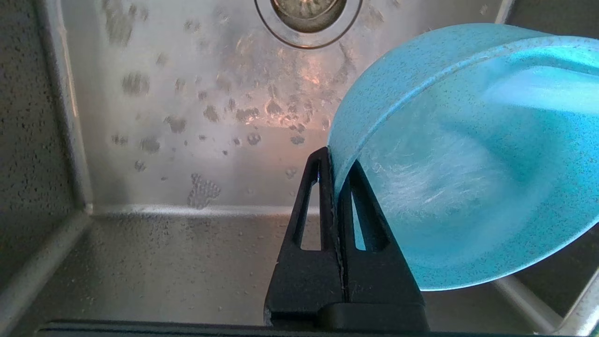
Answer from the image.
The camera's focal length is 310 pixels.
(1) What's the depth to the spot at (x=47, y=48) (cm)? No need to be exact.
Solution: 28
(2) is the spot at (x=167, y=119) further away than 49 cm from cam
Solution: Nope.
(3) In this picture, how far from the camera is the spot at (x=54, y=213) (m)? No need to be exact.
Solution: 0.31
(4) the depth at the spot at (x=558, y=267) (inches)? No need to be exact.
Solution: 12
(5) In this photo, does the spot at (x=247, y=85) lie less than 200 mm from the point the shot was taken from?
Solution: Nope.
